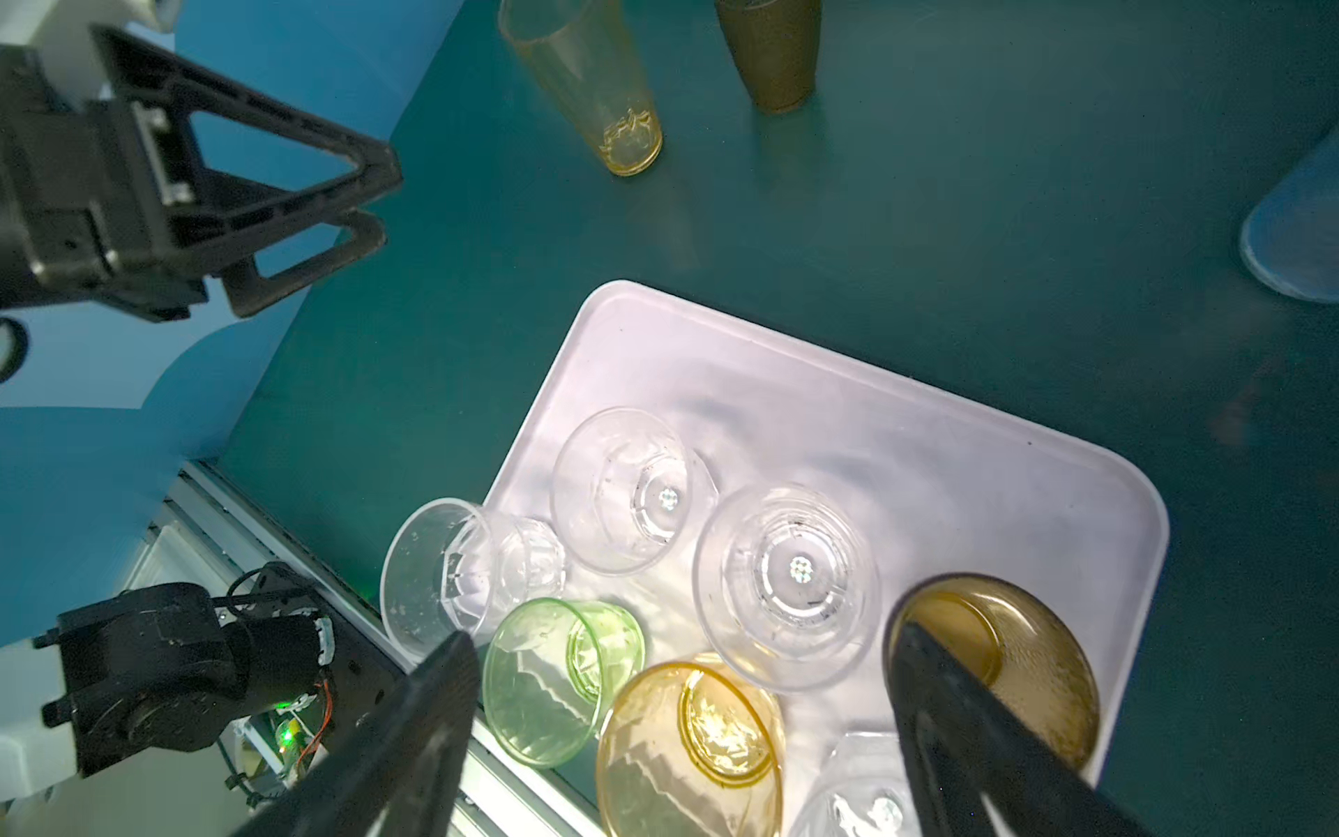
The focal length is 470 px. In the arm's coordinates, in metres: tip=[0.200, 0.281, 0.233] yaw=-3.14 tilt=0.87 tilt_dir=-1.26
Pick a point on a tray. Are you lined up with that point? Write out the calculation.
Tray: pixel (964, 489)
Where the gripper would land if lowered straight down: (790, 594)
Gap right in the image ≈ 0.104 m
Gap up in the image ≈ 0.054 m
Image right, in the arm's axes = (cos(yaw), sin(yaw)) = (cos(-3.14), sin(-3.14)) = (-1.000, -0.002)
Image up, in the arm's axes = (-sin(yaw), cos(yaw)) = (0.002, -1.000)
Move = gap right × image right + gap up × image up = 0.104 × (-1.000, -0.002) + 0.054 × (0.002, -1.000) = (-0.104, -0.054) m
Goal = tip + move = (0.200, 0.281) + (-0.104, -0.054) = (0.096, 0.227) m
Length of the move = √((-0.104)² + (-0.054)²) = 0.117 m
Lined up (within 0.02 m)? 0.117 ≥ 0.02, so no
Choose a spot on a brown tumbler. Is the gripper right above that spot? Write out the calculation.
Brown tumbler: pixel (769, 30)
Where the gripper would land if lowered straight down: (790, 594)
Gap right in the image ≈ 0.025 m (as if seen from straight overhead; perspective puts the point's pixel left of the landing spot)
Gap up in the image ≈ 0.341 m
Image right, in the arm's axes = (cos(yaw), sin(yaw)) = (cos(-3.14), sin(-3.14)) = (-1.000, -0.002)
Image up, in the arm's axes = (-sin(yaw), cos(yaw)) = (0.002, -1.000)
Move = gap right × image right + gap up × image up = 0.025 × (-1.000, -0.002) + 0.341 × (0.002, -1.000) = (-0.024, -0.341) m
Goal = tip + move = (0.200, 0.281) + (-0.024, -0.341) = (0.176, -0.060) m
Length of the move = √((-0.024)² + (-0.341)²) = 0.342 m
Lined up (within 0.02 m)? 0.342 ≥ 0.02, so no
